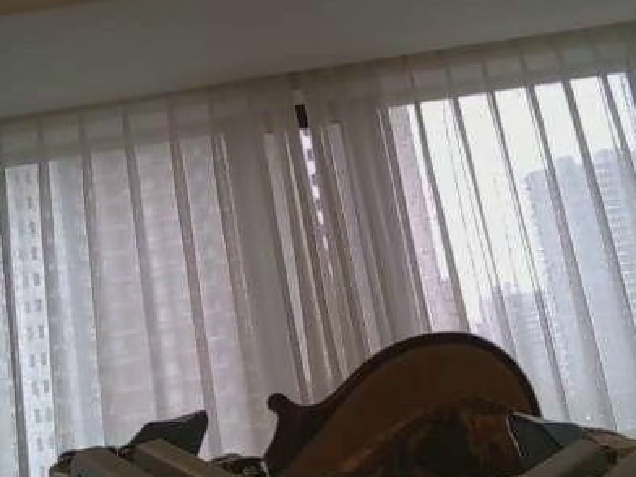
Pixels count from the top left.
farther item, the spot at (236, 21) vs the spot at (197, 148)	The spot at (197, 148).
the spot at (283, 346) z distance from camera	2.6 m.
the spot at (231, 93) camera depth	2.9 m.
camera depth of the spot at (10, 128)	2.8 m.
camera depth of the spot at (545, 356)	2.6 m.
